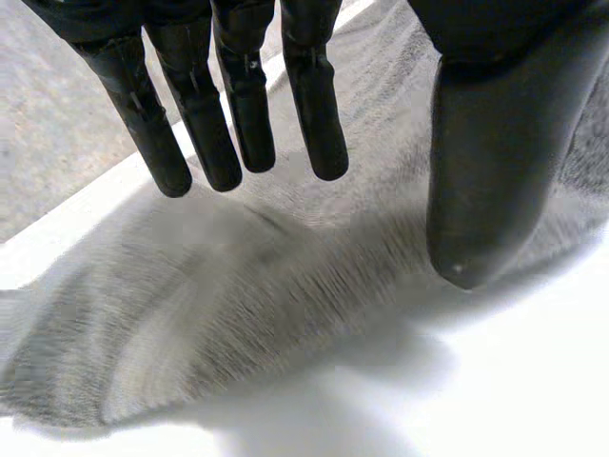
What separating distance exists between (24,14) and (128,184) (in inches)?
10.72

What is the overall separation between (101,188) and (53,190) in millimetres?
82

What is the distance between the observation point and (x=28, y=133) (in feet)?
1.785

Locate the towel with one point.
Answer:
[239,305]

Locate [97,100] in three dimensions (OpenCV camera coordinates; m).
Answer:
(-0.334, -0.211, 0.595)

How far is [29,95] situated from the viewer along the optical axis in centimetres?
53.8

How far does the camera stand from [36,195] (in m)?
0.565

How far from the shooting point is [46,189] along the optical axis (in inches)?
22.50

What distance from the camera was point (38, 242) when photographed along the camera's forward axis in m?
0.499

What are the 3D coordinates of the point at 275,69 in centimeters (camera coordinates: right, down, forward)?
(-5.6, -30.4, 69.6)

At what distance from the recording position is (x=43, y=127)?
1.820 feet

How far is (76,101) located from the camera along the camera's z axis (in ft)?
1.889

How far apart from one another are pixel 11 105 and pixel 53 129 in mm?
56

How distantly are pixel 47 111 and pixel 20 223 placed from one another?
0.172 m

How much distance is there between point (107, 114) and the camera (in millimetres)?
608
